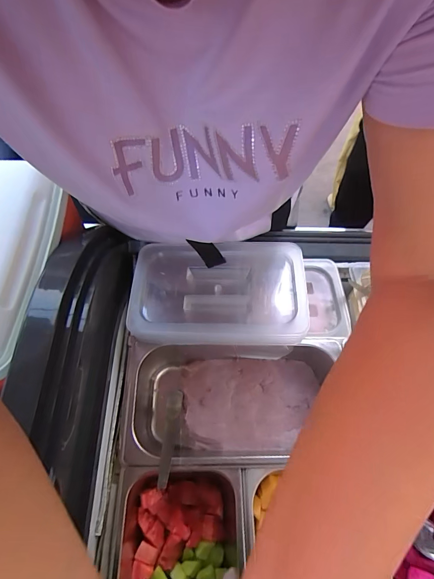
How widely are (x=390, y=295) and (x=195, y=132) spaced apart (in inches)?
7.40

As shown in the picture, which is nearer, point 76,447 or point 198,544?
point 76,447

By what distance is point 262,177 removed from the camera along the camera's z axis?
0.243 metres

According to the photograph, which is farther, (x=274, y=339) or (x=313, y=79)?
(x=274, y=339)

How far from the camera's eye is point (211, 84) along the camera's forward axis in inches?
8.81

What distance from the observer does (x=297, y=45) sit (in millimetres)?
184

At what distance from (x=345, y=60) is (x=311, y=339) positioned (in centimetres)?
41.1

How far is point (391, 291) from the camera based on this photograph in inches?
8.41

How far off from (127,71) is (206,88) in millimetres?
54

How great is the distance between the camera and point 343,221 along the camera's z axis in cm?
125.9

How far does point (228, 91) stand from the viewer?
22.1 cm

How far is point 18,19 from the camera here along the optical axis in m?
0.162

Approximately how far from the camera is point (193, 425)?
517 mm

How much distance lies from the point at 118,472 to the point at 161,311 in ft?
0.738

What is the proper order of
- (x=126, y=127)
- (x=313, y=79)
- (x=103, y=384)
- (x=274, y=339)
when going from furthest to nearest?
(x=274, y=339) > (x=103, y=384) > (x=126, y=127) > (x=313, y=79)

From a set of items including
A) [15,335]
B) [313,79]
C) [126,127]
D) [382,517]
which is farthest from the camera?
[15,335]

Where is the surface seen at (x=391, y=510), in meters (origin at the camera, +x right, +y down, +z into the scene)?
(0.088, 0.111, 0.163)

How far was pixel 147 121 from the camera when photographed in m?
0.232

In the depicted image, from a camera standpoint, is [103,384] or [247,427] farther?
[247,427]

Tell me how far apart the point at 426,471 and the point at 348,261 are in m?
0.484

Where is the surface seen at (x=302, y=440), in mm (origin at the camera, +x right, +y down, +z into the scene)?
(57, 101, 217)

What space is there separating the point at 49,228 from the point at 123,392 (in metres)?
0.257

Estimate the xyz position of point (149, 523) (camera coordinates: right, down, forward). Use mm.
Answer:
(-93, 323, 447)
